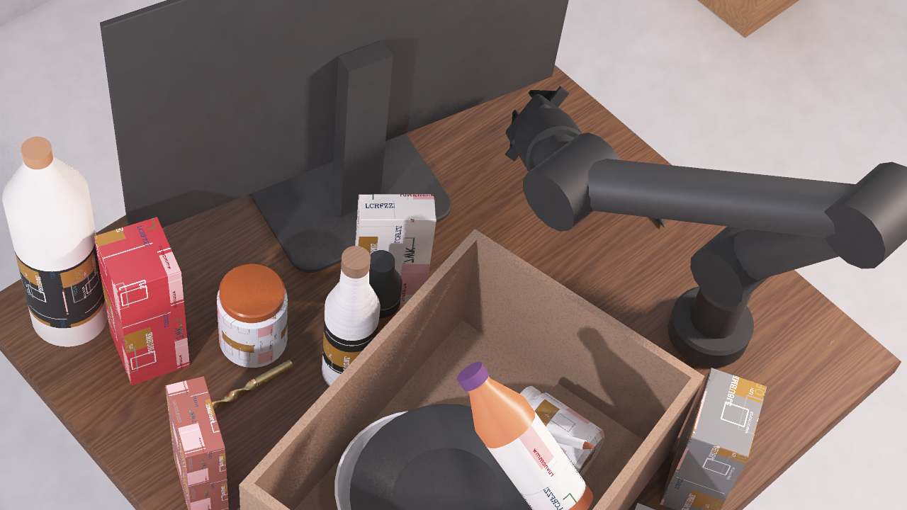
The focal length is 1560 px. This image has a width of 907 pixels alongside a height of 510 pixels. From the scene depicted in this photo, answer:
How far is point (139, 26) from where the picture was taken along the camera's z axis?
1.507 m

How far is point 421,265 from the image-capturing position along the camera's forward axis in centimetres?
180.1

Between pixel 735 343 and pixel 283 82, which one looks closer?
pixel 283 82

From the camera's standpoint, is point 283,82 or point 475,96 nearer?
point 283,82

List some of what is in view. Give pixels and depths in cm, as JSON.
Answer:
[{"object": "jar", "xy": [252, 315], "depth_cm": 170.5}]

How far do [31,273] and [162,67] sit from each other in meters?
0.283

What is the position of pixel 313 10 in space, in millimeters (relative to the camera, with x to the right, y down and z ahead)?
(-146, -256, 1624)

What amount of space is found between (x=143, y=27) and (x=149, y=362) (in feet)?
1.357

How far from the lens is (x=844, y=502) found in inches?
108.73

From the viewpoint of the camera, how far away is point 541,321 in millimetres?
1747

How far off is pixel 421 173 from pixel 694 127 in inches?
54.42

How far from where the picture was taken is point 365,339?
5.578 feet

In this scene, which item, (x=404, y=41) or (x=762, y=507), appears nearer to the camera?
(x=404, y=41)

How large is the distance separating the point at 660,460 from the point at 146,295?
59.3cm

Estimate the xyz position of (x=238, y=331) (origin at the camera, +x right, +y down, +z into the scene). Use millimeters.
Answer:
(-239, 85, 1726)

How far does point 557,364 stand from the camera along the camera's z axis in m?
1.789

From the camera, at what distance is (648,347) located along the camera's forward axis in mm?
1658

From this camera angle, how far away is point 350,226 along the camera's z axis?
1908mm
